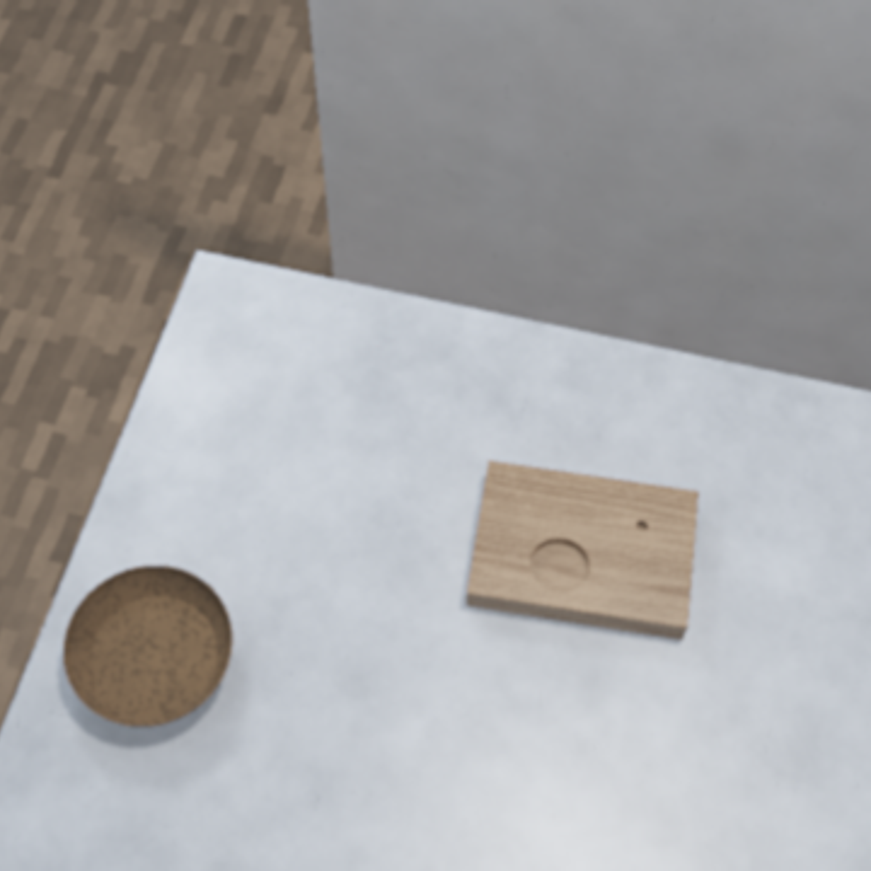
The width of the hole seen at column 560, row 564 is 4.0 centimeters.
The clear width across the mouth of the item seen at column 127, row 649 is 10.8 centimeters.
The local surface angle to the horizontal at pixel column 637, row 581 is 0°.
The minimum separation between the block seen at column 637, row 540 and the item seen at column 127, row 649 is 15.5 centimeters.
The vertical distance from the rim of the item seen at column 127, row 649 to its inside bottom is 2.3 centimeters.
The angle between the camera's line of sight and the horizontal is 61°.
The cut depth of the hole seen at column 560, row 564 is 0.9 centimeters.
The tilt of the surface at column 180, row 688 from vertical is 89°.
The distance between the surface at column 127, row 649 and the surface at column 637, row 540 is 34.9 centimeters.
